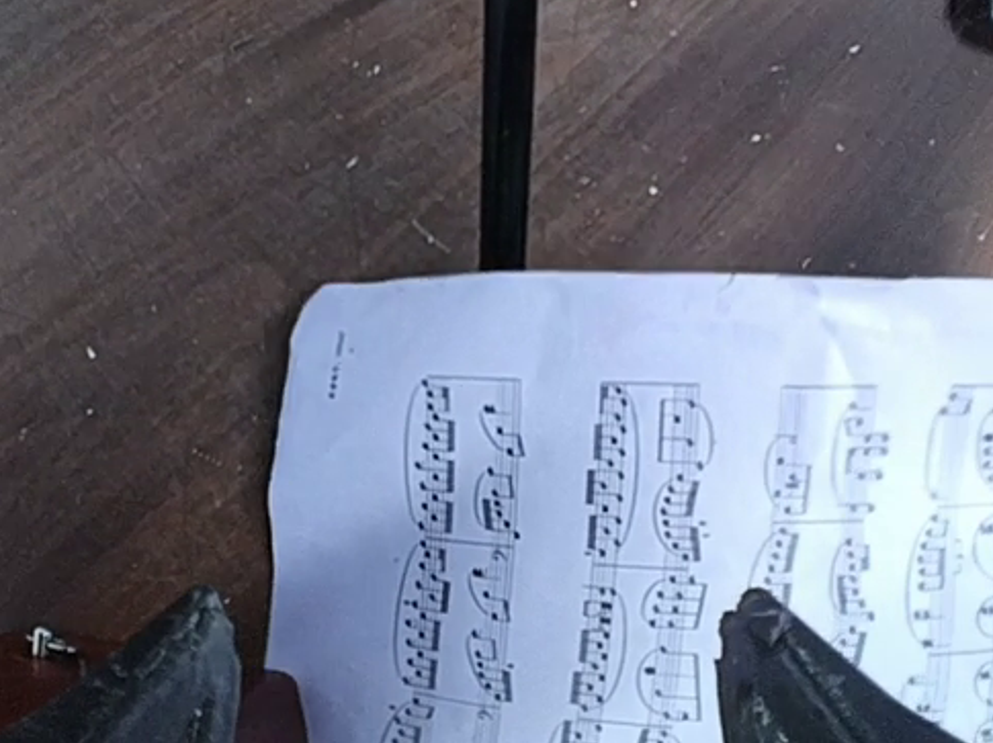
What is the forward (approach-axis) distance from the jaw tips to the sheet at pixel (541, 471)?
2.9 inches

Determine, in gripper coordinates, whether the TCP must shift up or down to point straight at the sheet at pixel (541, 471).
down

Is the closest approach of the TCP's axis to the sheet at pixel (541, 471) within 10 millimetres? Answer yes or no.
no

